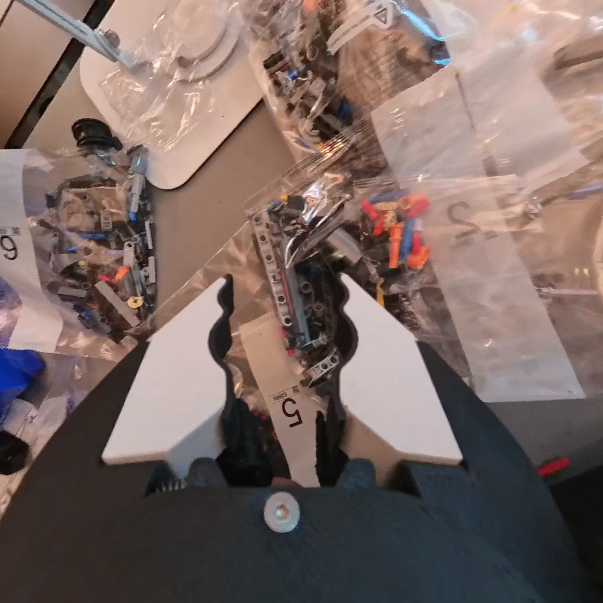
Q1. Which is the more faraway one, the spot at pixel column 138, row 89 or the spot at pixel column 433, row 241? Use a full sentence.
A1. Of the two, the spot at pixel column 138, row 89 and the spot at pixel column 433, row 241, the farther is the spot at pixel column 138, row 89.

Q2. distance the spot at pixel column 433, row 241 and the spot at pixel column 160, row 32
Report lengths in inches. Roughly is fine. Use a full sentence.
A2. Taking depth into account, the spot at pixel column 433, row 241 and the spot at pixel column 160, row 32 are 11 in apart.

Q3. How far back is the spot at pixel column 96, row 97 relative to the spot at pixel column 431, row 247, as seen by the camera in inches? Roughly is fine. Use a full sentence.
A3. The difference in camera distance, the spot at pixel column 96, row 97 minus the spot at pixel column 431, row 247, is 3 in.

Q4. Guess how far the spot at pixel column 74, row 269 is from the lens. Report lengths in inches. Roughly is fine. Use a full sentence.
A4. The spot at pixel column 74, row 269 appears at a camera distance of 10 in.

